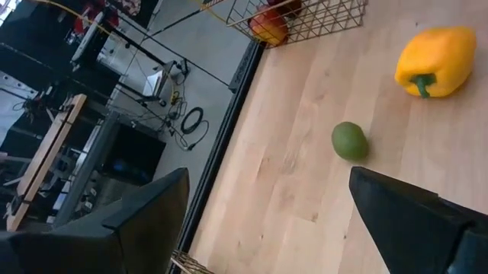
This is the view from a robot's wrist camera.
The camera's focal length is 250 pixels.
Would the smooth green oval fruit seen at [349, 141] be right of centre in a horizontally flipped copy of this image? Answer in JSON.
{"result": "no"}
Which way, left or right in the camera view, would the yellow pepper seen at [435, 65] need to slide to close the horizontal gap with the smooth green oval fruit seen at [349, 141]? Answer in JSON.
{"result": "left"}
